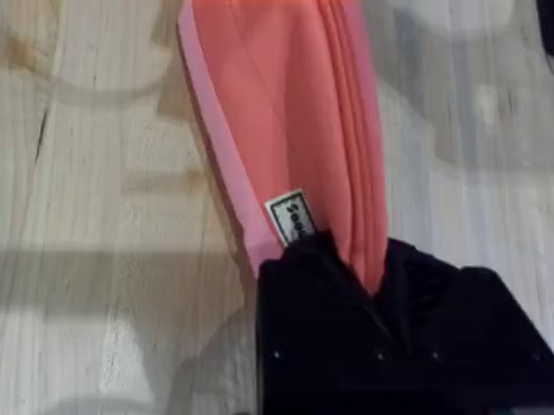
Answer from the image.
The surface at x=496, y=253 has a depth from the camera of 31.1 cm.
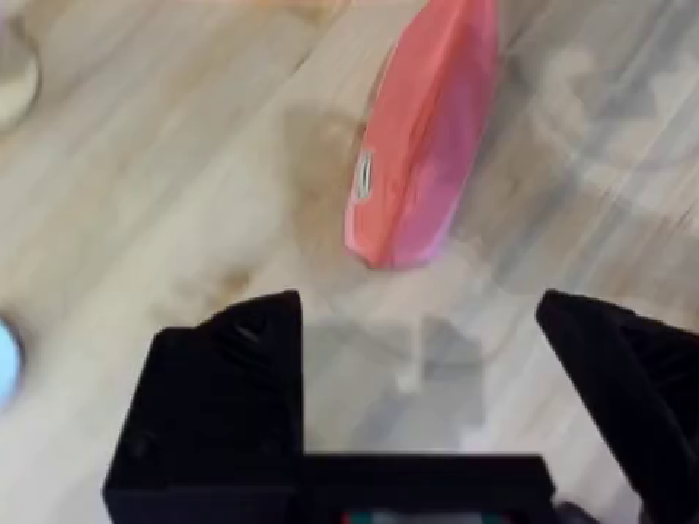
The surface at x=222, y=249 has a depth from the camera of 41.8 cm.
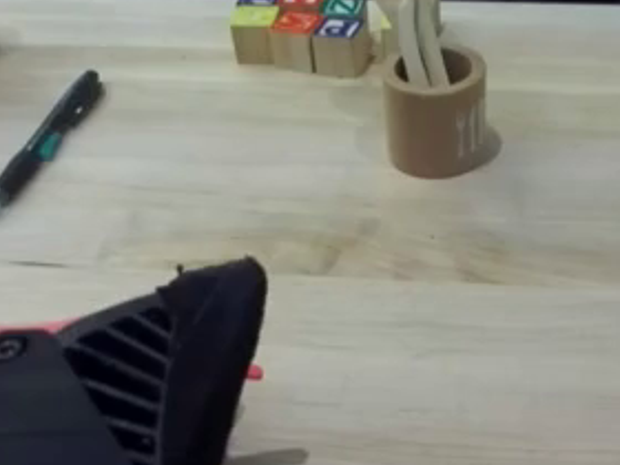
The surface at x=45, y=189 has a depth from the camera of 49.5 cm.
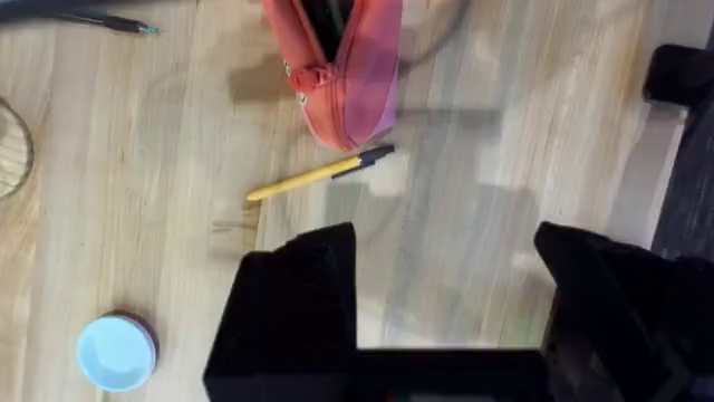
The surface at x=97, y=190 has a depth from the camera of 40.7 cm.
